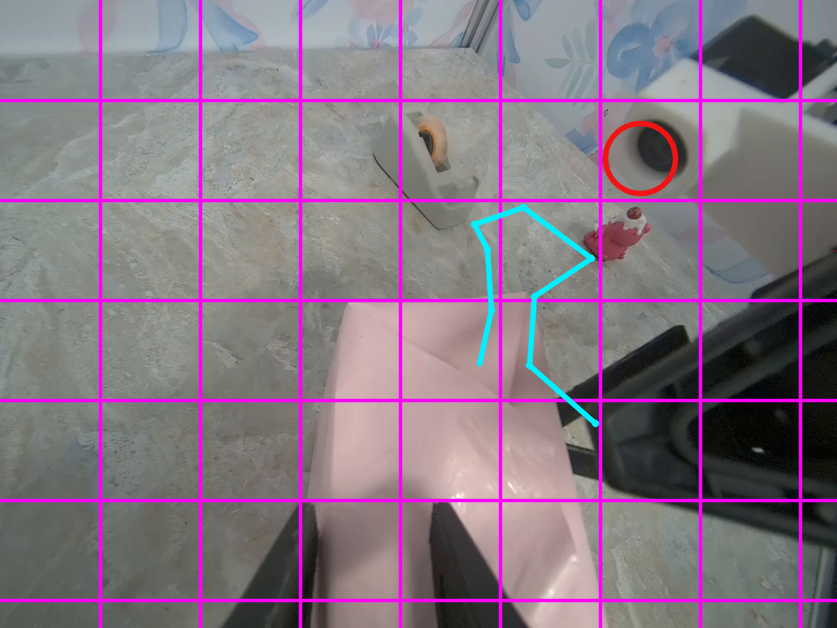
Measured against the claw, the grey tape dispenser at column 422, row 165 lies right.
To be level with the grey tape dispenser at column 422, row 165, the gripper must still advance 31.8 cm.
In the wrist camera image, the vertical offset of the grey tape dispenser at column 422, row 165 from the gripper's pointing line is 4.8 cm up.
